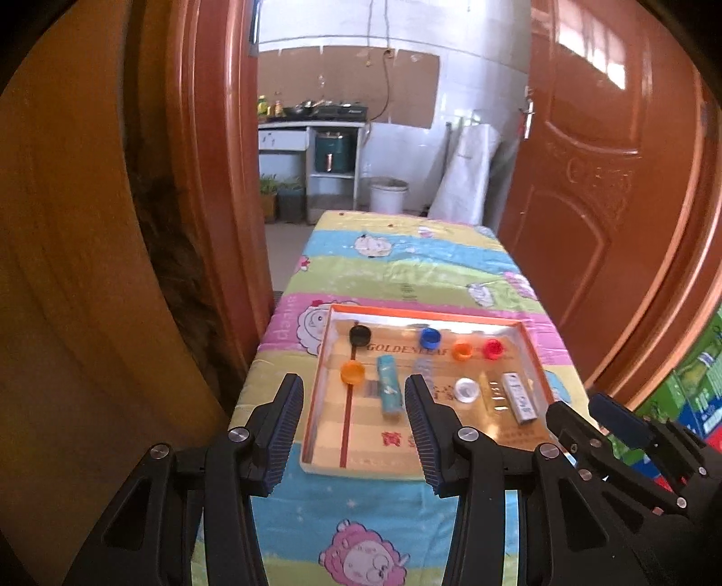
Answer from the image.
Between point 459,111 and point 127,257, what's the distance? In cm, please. Roughly 233.4 cm
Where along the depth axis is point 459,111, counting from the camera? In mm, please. Roughly 1658 mm
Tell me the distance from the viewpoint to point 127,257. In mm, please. Roughly 139 mm
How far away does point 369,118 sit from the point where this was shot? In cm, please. Roughly 174.5 cm
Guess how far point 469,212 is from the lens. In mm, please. Roughly 1461 mm
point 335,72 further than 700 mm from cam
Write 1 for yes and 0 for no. 1
